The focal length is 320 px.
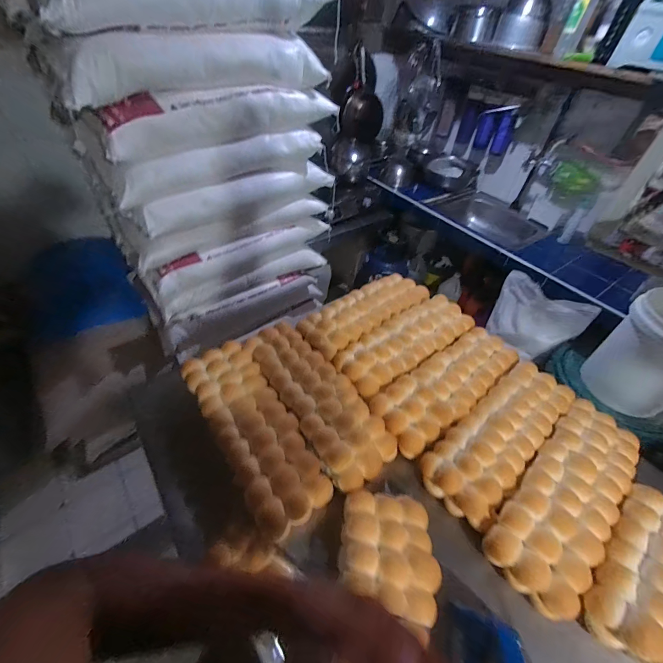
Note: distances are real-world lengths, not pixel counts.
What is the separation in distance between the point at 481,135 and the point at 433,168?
319 mm

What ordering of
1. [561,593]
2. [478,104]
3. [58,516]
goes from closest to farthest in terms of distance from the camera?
1. [561,593]
2. [58,516]
3. [478,104]

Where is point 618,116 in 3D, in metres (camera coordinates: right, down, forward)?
(1.331, -0.997, 1.471)

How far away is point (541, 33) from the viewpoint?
4.861 ft

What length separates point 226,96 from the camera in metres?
0.911

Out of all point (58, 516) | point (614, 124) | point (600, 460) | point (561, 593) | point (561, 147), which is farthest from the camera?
point (561, 147)

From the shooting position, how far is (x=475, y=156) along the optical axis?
206.7cm

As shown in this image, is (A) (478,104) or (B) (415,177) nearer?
(A) (478,104)

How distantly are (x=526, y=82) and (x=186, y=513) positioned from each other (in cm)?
236.2

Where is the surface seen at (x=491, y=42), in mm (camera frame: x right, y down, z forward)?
(828, -1496, 1642)

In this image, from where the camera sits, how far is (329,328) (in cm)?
79.1

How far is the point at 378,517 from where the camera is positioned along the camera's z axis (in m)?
0.516

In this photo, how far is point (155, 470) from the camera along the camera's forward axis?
62.1cm

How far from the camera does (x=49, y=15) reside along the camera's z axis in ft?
2.097

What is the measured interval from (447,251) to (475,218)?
251mm

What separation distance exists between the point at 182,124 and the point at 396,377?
2.913 feet

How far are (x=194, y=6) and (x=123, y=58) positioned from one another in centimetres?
22.2

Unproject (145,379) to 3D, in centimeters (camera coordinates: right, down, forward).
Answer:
(-72.6, 18.7, 123.7)

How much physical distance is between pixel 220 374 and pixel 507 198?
2087 millimetres

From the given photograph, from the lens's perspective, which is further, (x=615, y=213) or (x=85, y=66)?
(x=85, y=66)

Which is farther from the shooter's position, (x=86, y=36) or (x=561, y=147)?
(x=561, y=147)

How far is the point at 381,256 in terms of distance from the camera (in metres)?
2.145

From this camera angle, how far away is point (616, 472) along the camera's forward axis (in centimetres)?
58.9
